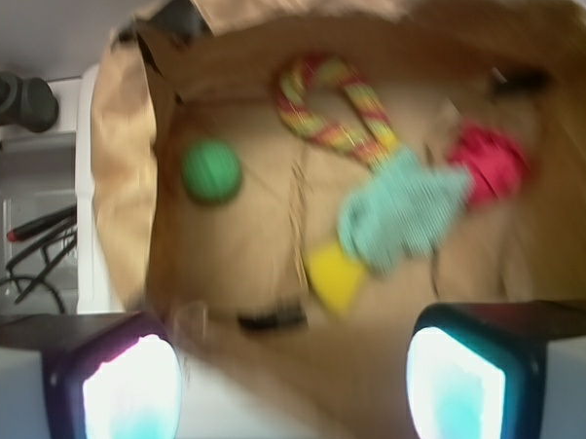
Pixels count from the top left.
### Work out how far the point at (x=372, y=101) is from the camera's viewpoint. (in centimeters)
Around 22.5 centimeters.

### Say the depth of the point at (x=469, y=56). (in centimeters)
Around 21.2 centimeters.

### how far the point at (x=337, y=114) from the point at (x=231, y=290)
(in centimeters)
Around 15.2 centimeters.

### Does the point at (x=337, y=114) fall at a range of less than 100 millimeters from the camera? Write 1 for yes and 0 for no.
0

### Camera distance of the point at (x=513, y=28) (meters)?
Around 0.161 meters.

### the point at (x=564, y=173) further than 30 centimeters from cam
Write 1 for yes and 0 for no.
0

